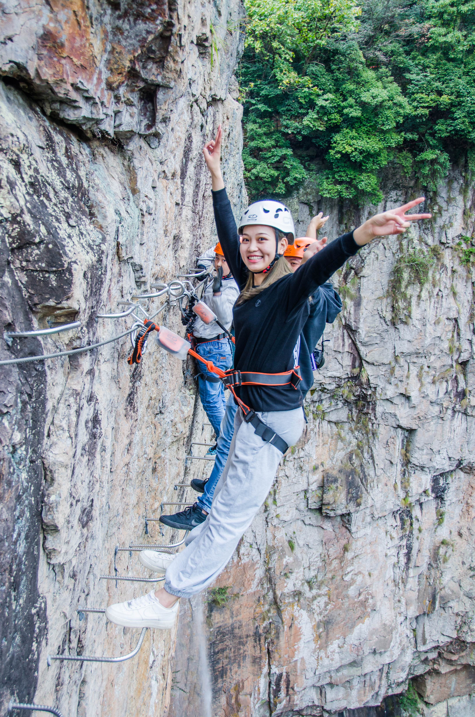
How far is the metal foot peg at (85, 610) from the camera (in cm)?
218.6
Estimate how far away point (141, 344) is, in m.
2.49
